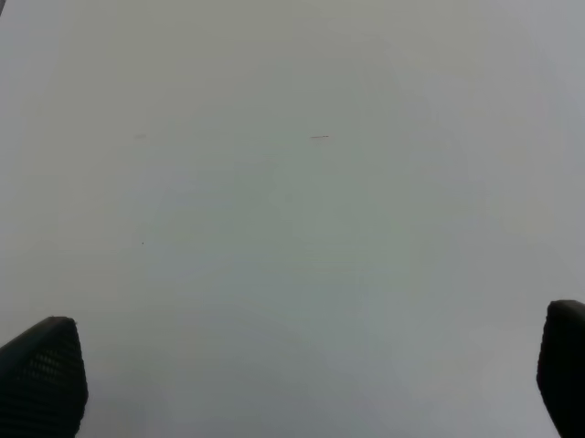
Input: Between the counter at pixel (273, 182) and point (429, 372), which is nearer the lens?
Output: Point (429, 372).
